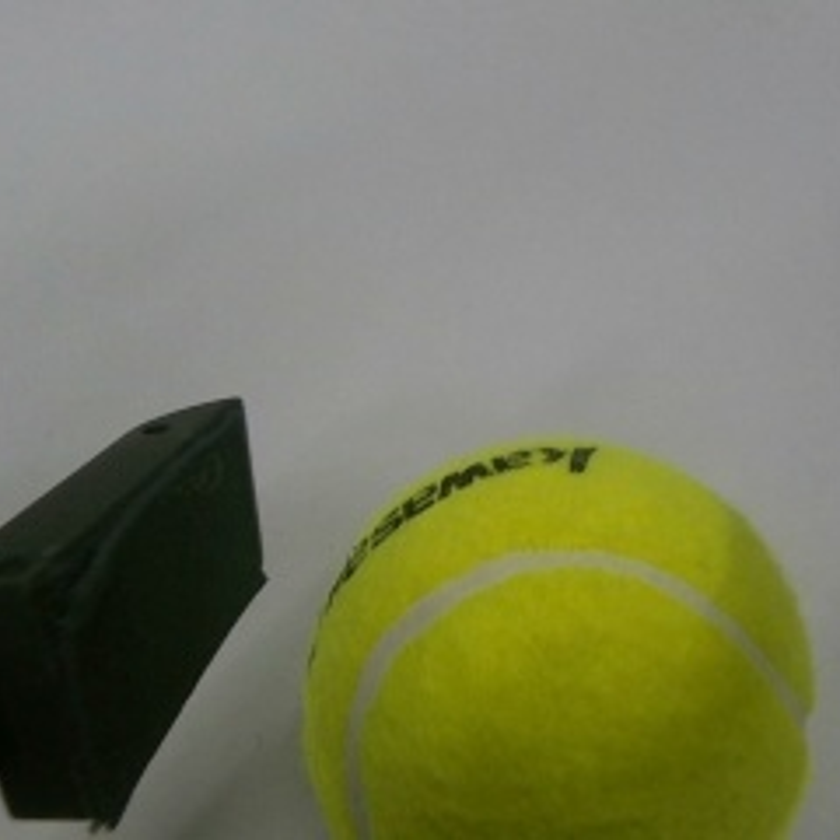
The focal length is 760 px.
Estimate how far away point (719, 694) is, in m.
0.079
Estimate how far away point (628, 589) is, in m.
0.080
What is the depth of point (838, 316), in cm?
20.2
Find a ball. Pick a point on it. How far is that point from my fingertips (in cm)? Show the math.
Where the fingertips would meet: at (600, 433), depth ≈ 11.2 cm
Ball: at (561, 645), depth ≈ 7.7 cm
Forward = object depth − fingertip depth = 7.7 − 11.2 = -3.5 cm
Right of the fingertips ≈ -0.7 cm
Down from the fingertips ≈ 2.1 cm
Total distance = √(forward² + right² + down²) = √((-3.5)² + (-0.7)² + 2.1²) = 4.1 cm
